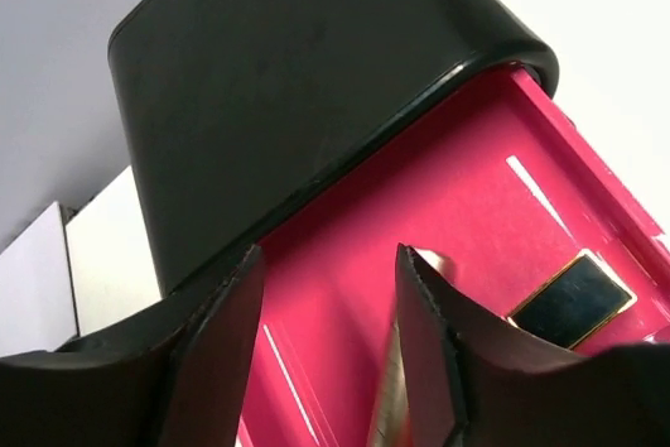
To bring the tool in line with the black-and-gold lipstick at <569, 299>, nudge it right.
